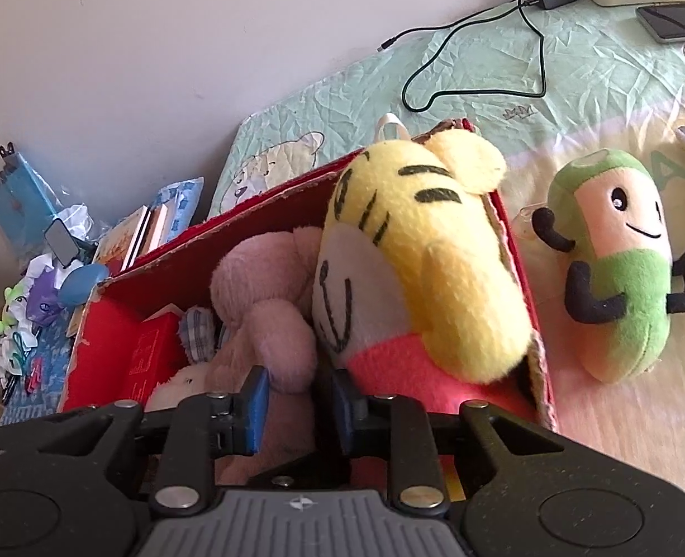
Range to the surface at (433, 283)?
Somewhere near 0.117 m.

Has the surface at (555, 185) got more than 0.5 m of space between it and the camera? Answer yes or no.
No

In terms of distance from the camera, does the surface at (282, 59) exceed the surface at (546, 185)? Answer yes or no.
Yes

Tell me the distance from the viewpoint to the surface at (14, 39).
It's about 0.468 m away.

which of the surface at (562, 368) and the surface at (349, 335) does the camera see from farther away
The surface at (562, 368) is further.

How far off is the surface at (562, 368) from the surface at (546, 185)?
About 0.148 m apart.

